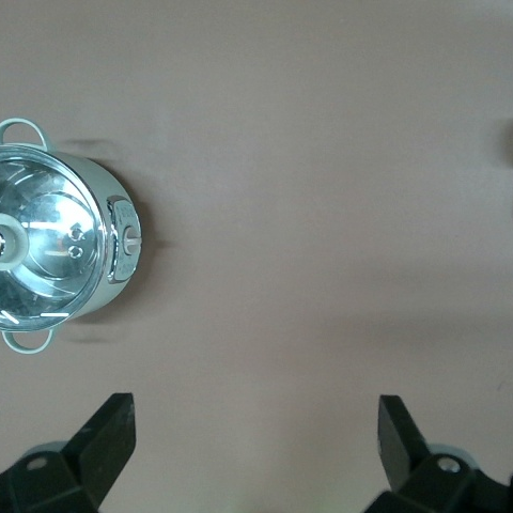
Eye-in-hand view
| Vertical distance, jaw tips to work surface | 495 mm |
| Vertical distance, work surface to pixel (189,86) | 0 mm |
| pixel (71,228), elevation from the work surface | 60 mm |
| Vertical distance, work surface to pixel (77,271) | 65 mm |
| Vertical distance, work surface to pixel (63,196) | 58 mm |
